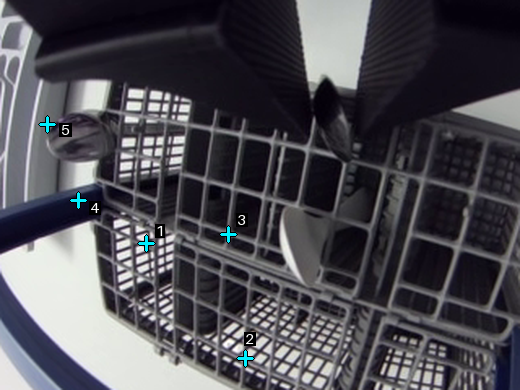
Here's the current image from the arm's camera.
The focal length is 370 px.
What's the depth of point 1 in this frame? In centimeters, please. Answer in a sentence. Measured from the camera, point 1 is 18.6 centimeters away.
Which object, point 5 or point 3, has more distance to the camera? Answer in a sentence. Depth comparison of point 5 and point 3: the farther is point 5.
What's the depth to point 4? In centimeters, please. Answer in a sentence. In this image, the depth of point 4 is roughly 18.0 centimeters.
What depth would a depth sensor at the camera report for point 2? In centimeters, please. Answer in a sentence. Measured from the camera, point 2 is 16.2 centimeters away.
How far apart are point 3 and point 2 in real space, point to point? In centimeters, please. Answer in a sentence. Between point 3 and point 2, the distance is 6.1 centimeters.
